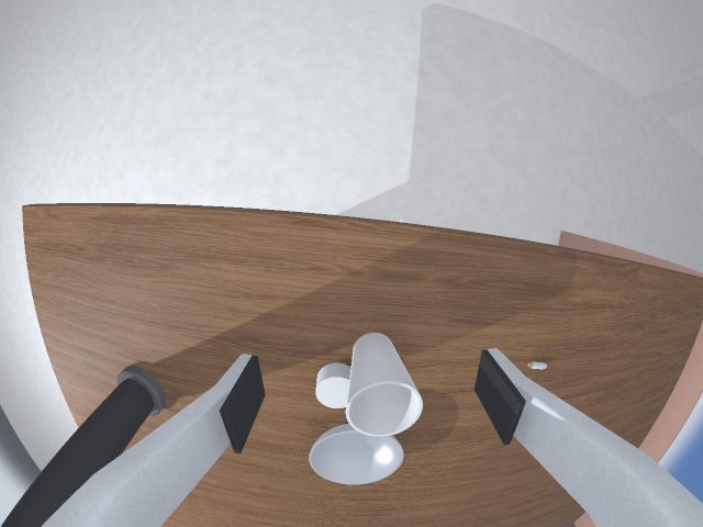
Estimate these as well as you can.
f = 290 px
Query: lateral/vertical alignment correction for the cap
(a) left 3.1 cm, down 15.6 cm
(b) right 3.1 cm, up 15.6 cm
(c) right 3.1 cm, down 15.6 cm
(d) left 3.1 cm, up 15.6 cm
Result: a
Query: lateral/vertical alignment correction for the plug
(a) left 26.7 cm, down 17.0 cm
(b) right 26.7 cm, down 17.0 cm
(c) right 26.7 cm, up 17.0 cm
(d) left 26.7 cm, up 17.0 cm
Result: b
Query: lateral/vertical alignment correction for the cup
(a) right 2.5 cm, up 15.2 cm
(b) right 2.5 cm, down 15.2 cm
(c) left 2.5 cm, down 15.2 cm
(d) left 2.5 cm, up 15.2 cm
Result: b
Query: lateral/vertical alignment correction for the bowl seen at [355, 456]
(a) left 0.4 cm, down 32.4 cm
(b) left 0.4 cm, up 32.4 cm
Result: a
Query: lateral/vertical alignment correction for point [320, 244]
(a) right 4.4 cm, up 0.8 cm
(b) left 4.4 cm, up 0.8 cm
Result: b
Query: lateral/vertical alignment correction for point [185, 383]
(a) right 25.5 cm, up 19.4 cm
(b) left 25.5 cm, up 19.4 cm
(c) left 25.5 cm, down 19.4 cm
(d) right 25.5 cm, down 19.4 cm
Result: c
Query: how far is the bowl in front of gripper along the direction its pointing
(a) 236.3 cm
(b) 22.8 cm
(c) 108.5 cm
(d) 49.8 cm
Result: b
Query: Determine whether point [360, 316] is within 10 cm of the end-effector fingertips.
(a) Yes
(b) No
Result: b
